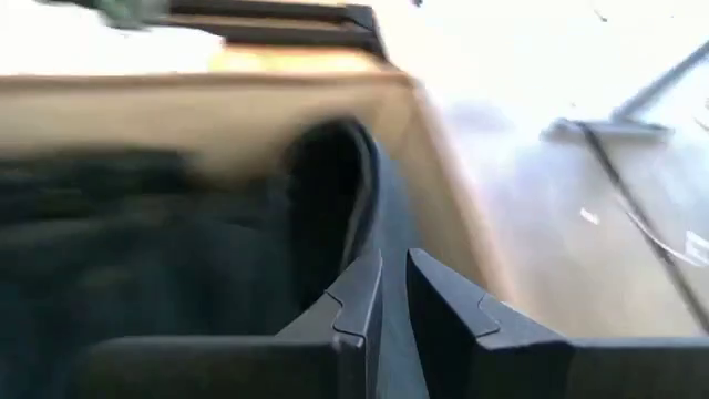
Prompt: Robot: what's my move to the small white garment seen at (58, 39) in my own frame, on all axes?
Response: Left 313 mm, then up 82 mm, then forward 295 mm

